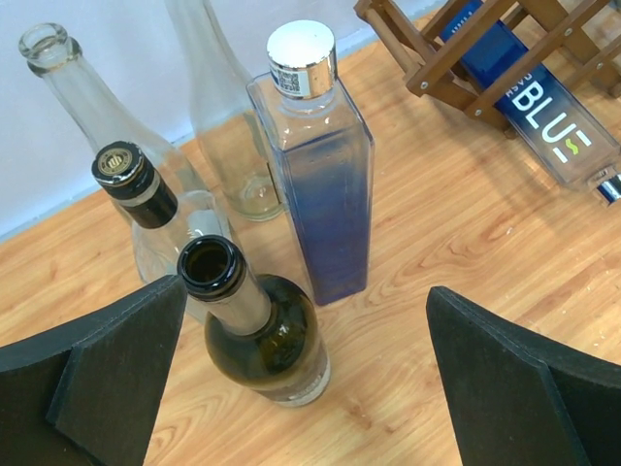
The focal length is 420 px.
1. Sorting by position in the frame with the lowest in the image listed first, which of the blue bottle near x=320, y=138 or the dark green bottle near x=263, y=339 comes first?
1: the dark green bottle 2: the blue bottle
1
2. Reading the image from its top edge downward, does the blue bottle near x=320, y=138 come after the dark green bottle near x=263, y=339?
1: no 2: yes
1
